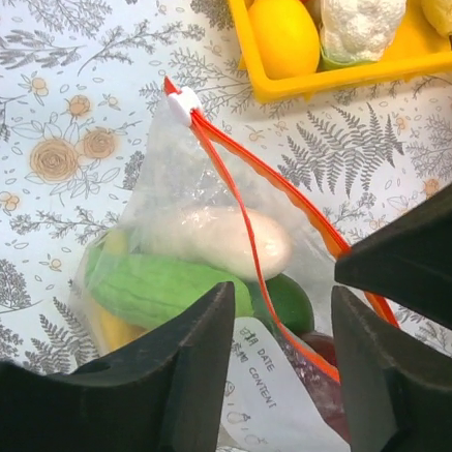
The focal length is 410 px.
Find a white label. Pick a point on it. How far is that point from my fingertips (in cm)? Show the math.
Where the fingertips would meet: at (281, 293), depth ≈ 14.9 cm
White label: at (271, 417), depth ≈ 21.8 cm
Ahead = object depth - fingertip depth = 21.8 - 14.9 = 6.9 cm
Right of the fingertips ≈ -0.6 cm
Down from the fingertips ≈ 7.5 cm
Distance = √(ahead² + right² + down²) = √(6.9² + (-0.6)² + 7.5²) = 10.2 cm
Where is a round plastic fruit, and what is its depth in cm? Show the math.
Location: (280, 21)
Edge pixels: (257, 42), (315, 25)
Span in the image = √((315 - 257)² + (42 - 25)²) = 60 px
Physical span ≈ 5.7 cm
Depth = focal length · physical span / span in the image = 410 · 5.7 / 60 = 39.0 cm
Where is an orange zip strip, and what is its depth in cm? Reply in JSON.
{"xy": [338, 246], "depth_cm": 20.2}
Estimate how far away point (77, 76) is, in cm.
37.3
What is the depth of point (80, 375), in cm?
6.6
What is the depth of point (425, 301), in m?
0.181
